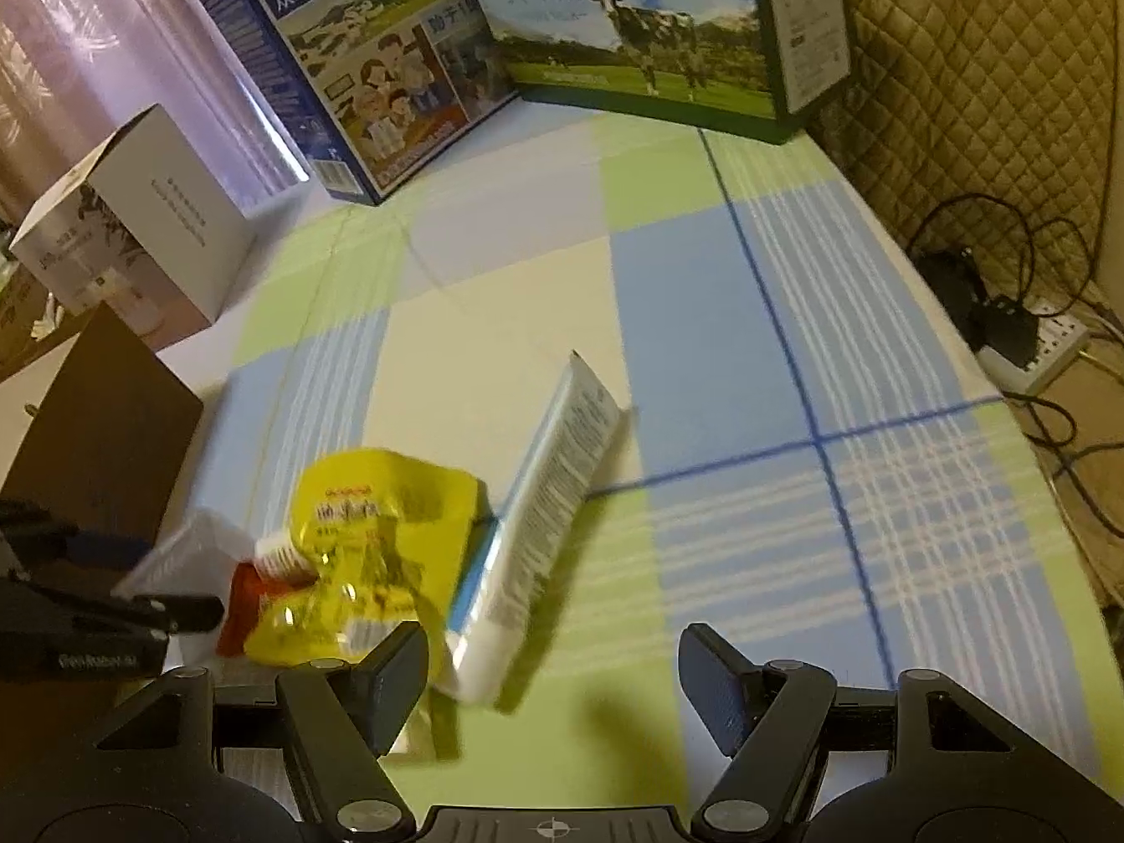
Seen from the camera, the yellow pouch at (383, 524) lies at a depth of 24 centimetres.
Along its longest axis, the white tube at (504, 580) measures 14 centimetres.
